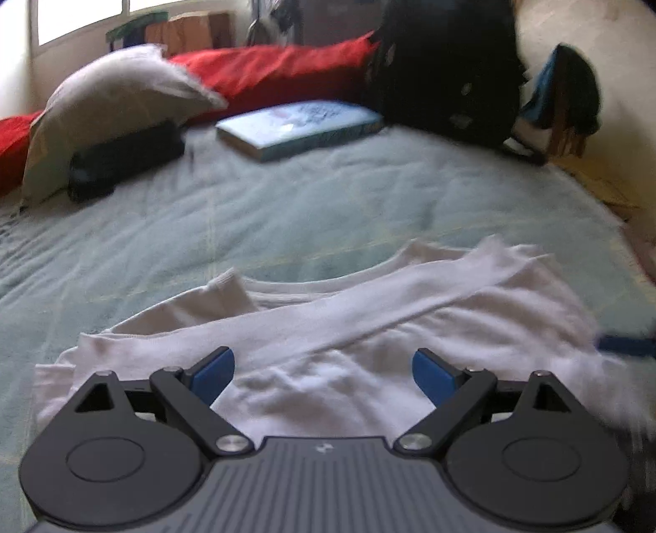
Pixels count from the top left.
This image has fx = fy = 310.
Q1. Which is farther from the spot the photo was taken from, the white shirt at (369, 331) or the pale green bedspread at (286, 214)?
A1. Of the white shirt at (369, 331) and the pale green bedspread at (286, 214), the camera is farther from the pale green bedspread.

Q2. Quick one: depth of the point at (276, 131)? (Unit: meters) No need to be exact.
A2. The z-distance from the camera to the point at (276, 131) is 0.47 meters.

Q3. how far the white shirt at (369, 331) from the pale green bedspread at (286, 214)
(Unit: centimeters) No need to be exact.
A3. The distance of the white shirt at (369, 331) from the pale green bedspread at (286, 214) is about 16 centimeters.

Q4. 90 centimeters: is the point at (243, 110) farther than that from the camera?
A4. No.

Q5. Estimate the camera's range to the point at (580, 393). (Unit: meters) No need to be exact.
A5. The point at (580, 393) appears at a camera distance of 0.16 meters.

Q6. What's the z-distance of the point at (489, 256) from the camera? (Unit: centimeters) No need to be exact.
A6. From where the picture was taken, the point at (489, 256) is about 27 centimeters away.

